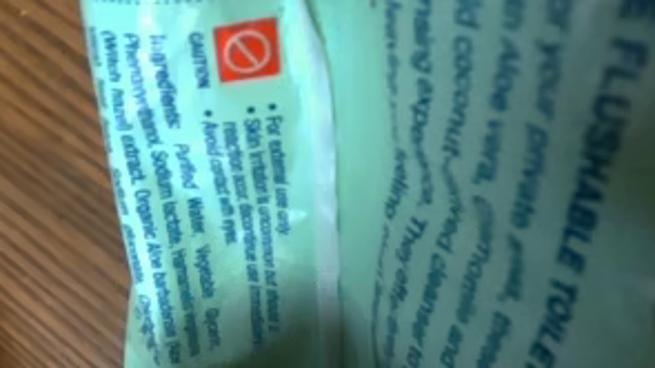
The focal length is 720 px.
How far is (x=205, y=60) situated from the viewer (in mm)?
79

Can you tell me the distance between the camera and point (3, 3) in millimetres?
100

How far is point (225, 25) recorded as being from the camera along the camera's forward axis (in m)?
0.078

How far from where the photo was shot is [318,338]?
0.291 feet

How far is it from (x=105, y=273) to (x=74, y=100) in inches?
1.10

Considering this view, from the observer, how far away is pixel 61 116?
10.3 cm

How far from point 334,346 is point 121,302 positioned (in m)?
0.039

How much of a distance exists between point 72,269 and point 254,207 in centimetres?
4.5

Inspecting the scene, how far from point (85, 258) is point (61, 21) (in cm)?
3.7

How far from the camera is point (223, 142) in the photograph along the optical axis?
8.1cm

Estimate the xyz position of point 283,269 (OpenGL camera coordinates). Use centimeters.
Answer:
(-0.6, -1.0, -8.6)

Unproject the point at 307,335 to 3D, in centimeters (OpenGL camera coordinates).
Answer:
(-0.3, -1.9, -8.9)

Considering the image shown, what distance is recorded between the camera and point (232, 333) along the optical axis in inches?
3.48

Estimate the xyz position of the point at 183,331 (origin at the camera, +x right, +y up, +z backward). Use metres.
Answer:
(-0.018, -0.019, -0.088)

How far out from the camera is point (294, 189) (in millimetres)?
84

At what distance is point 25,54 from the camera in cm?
10.2
